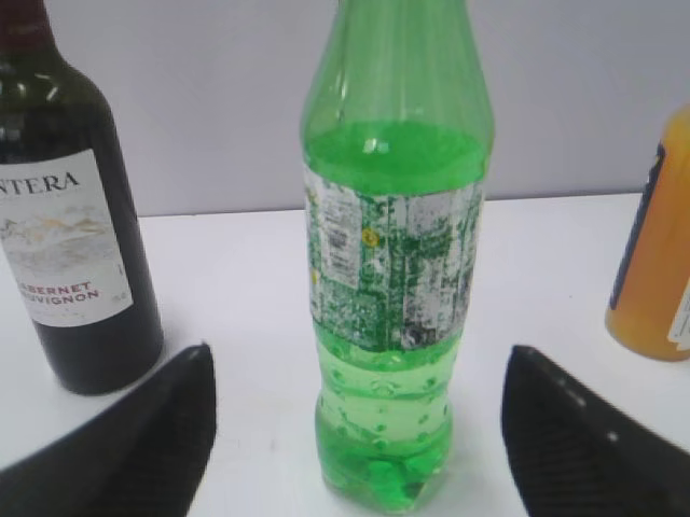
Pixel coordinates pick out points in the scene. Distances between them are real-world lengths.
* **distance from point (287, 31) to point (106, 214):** 21.4 cm
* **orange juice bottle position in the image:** (658, 260)
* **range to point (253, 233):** 42.9 cm
